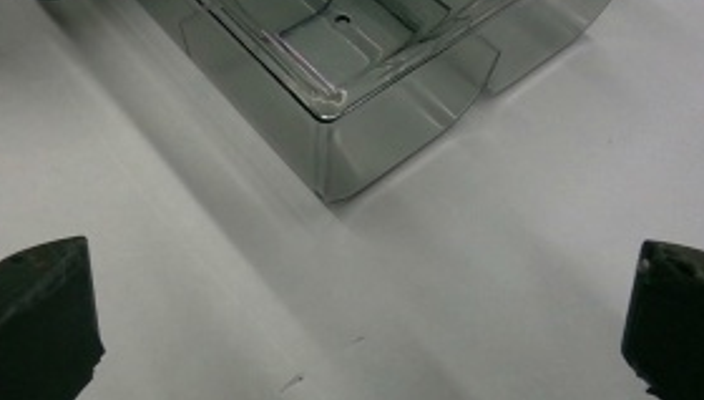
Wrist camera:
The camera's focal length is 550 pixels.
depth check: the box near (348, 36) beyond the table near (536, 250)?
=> Yep
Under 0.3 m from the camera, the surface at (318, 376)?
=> Yep
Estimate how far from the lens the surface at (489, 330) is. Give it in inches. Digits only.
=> 5.5
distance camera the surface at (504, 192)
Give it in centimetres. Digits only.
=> 15.9
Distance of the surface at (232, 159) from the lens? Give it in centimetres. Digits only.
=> 15.7
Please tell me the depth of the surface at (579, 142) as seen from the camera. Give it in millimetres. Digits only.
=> 169
